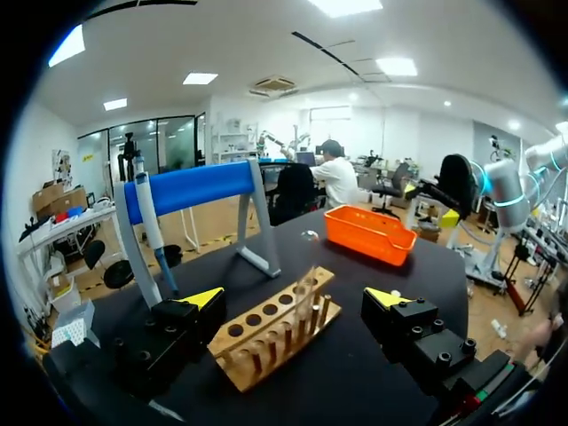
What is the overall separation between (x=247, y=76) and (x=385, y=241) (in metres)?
3.998

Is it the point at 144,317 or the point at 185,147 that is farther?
the point at 185,147

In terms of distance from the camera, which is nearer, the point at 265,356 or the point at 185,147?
the point at 265,356

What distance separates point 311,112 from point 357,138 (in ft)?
6.456

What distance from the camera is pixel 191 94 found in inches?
130.10

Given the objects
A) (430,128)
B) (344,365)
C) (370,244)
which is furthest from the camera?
(430,128)

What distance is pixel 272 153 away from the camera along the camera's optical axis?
14.705ft

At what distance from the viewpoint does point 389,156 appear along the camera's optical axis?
175.53 inches

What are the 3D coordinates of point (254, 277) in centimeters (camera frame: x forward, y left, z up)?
(44.1, 9.5, -13.5)

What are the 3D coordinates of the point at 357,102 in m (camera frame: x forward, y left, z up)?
(4.289, -1.786, 3.357)

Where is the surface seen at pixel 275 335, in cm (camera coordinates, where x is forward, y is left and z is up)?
(27.8, 3.0, -19.1)

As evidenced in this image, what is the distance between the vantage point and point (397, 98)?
3.260 metres

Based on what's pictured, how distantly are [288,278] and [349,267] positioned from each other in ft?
0.543

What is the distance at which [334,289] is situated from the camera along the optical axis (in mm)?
404

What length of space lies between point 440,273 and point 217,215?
3.050 m

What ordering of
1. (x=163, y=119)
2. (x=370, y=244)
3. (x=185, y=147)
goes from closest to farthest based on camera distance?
(x=370, y=244)
(x=163, y=119)
(x=185, y=147)

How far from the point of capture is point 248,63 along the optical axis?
7.477ft

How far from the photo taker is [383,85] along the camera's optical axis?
104.81 inches

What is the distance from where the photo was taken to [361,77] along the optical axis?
8.831 feet

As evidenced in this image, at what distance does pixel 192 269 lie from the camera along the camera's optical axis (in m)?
0.448

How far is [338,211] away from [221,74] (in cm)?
370.6

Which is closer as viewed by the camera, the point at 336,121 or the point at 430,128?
the point at 430,128

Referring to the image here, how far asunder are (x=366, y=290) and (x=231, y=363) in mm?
248
